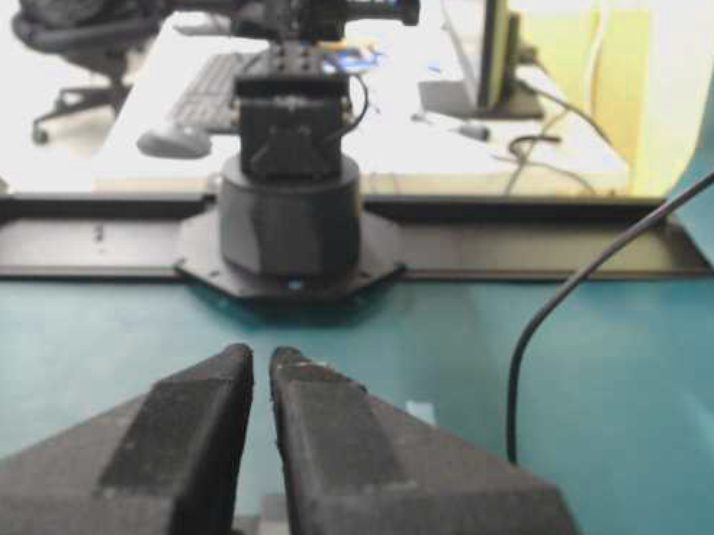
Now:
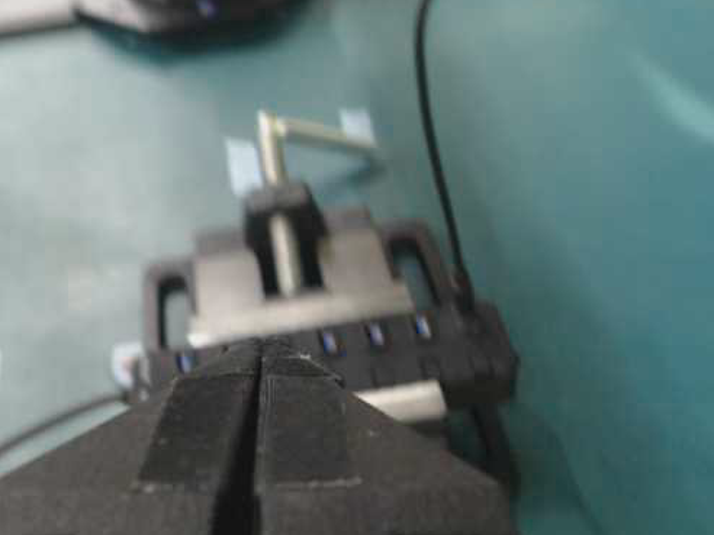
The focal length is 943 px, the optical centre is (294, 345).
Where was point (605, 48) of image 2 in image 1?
[659, 381]
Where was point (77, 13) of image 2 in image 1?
[177, 269]
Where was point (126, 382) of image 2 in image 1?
out of view
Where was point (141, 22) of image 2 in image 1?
[234, 286]
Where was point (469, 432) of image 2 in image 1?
out of view
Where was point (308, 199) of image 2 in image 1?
hidden
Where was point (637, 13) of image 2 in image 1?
[689, 355]
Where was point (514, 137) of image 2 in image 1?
[569, 448]
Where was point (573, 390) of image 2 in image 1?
out of view
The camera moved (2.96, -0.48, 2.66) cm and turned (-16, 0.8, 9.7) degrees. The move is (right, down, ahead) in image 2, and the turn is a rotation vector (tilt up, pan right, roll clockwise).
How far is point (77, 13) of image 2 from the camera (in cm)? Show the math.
In image 1: (177, 269)
Lens distortion: small
Corrected for the turn = (177, 269) rotated by (16, -0.8, -9.7) degrees = (121, 15)
Shift in x = 121 - 77 = 44 px
Pixels from centre = 121 - 294 = -173 px
Depth = (focal length * move right - pixels from centre * move ahead) / shift = (943 * 2.96 - (-173) * 2.66) / 44 = (2791.28 - (-460.18)) / 44 = 3251.46 / 44 = 73.9 cm
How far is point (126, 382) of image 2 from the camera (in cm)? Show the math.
In image 1: out of view, so can't triangulate
Depth: about 47.5 cm
